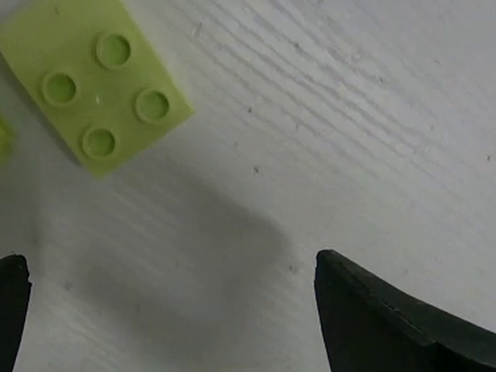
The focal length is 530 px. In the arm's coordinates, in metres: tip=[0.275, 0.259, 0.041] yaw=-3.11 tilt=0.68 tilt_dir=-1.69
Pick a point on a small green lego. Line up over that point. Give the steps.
Small green lego: pixel (72, 46)
Where the gripper would land: (167, 249)
Offset right in the image ≈ -0.023 m
Offset up in the image ≈ 0.059 m
Image right, in the arm's axes = (cos(yaw), sin(yaw)) = (cos(-3.11), sin(-3.11)) = (-1.000, -0.032)
Image up, in the arm's axes = (-sin(yaw), cos(yaw)) = (0.032, -1.000)
Move = offset right * image right + offset up * image up = -0.023 * (-1.000, -0.032) + 0.059 * (0.032, -1.000) = (0.025, -0.058) m
Goal = tip + move = (0.275, 0.259) + (0.025, -0.058) = (0.300, 0.201) m
Length of the move = sqrt(0.025^2 + (-0.058)^2) = 0.063 m
Lined up already (within 0.02 m)? 0.063 >= 0.02, so no
